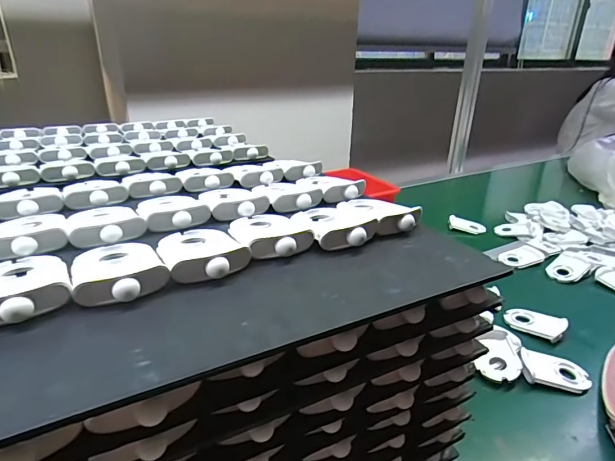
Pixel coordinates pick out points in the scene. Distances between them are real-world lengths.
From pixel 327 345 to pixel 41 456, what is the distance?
15.7cm

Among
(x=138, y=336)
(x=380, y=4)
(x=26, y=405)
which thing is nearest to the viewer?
(x=26, y=405)

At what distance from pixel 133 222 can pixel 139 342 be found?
0.14 metres

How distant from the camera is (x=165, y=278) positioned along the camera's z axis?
283 mm

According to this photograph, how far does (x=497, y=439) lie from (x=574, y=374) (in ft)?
0.56

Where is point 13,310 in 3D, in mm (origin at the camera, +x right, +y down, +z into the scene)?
(-167, 45, 237)

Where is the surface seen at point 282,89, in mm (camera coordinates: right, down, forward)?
(-87, -485, 1431)

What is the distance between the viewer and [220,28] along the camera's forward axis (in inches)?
51.14

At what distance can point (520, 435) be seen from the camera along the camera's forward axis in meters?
0.47

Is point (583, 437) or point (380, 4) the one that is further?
point (380, 4)

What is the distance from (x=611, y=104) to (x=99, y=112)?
79.91 inches

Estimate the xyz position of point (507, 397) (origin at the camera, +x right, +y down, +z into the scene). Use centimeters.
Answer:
(25.2, 21.1, 52.4)

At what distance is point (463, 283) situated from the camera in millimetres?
310

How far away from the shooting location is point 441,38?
6.584 ft

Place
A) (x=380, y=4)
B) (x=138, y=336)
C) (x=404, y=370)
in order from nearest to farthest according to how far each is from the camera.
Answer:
1. (x=138, y=336)
2. (x=404, y=370)
3. (x=380, y=4)

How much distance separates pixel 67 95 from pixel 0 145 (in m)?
0.91

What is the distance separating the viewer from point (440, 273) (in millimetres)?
320

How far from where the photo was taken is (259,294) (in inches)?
11.11

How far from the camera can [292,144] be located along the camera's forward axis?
1.52 metres

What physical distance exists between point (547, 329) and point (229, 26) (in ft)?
3.94

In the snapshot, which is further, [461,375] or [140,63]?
[140,63]

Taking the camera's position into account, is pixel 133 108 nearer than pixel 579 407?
No

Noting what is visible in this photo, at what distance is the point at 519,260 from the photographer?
83.1 centimetres
